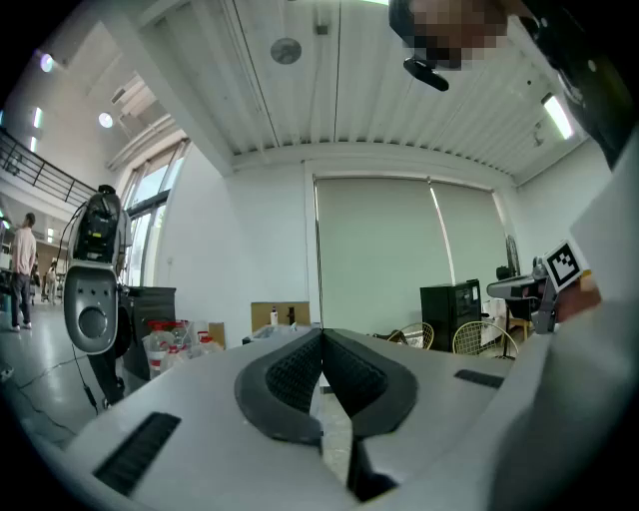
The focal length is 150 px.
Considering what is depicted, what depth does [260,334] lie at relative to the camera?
1058 millimetres

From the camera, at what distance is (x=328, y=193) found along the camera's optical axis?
72.63 inches

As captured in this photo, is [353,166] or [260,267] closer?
[260,267]

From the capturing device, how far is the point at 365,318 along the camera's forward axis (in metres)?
1.566

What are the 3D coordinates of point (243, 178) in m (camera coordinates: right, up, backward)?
(-1.016, 1.013, -1.729)

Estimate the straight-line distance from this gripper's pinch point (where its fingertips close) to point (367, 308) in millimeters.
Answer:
1660

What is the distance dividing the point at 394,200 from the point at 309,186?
1125mm

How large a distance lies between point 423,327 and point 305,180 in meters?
2.031

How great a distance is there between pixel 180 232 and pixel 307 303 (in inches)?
78.98

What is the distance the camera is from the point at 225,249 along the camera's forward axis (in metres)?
1.576

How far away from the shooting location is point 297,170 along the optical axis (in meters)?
1.728

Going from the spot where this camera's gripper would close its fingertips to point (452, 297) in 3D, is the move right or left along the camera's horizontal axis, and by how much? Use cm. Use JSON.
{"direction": "right", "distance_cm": 99.2}

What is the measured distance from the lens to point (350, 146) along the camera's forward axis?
5.435 ft

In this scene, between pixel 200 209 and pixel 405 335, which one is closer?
pixel 405 335

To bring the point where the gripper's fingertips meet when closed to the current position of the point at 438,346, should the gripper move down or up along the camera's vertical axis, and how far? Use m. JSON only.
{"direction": "down", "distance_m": 0.722}

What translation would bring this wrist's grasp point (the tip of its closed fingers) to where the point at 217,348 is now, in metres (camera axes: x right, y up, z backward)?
(-0.926, -0.785, -0.946)

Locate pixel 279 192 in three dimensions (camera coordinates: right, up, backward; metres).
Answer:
(-0.490, 0.747, -1.676)

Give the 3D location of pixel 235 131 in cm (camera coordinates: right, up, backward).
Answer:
(-101.0, 147.0, -134.2)

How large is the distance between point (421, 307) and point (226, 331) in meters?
2.068

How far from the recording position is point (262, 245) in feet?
5.152

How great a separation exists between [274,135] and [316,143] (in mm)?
532

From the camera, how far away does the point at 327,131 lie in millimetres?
1516

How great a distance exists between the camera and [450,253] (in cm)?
165.7

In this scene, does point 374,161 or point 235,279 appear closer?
point 235,279

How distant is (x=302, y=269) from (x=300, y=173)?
1.187 meters
